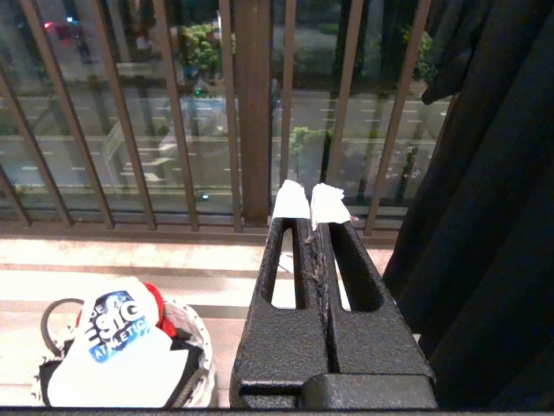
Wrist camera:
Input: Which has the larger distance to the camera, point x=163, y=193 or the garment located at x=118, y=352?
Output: Point x=163, y=193.
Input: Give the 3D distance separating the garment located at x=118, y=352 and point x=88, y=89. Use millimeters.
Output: About 597 millimetres.
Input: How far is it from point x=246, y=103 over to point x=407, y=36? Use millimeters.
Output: About 376 millimetres.
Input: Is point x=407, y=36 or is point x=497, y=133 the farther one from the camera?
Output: Point x=407, y=36.
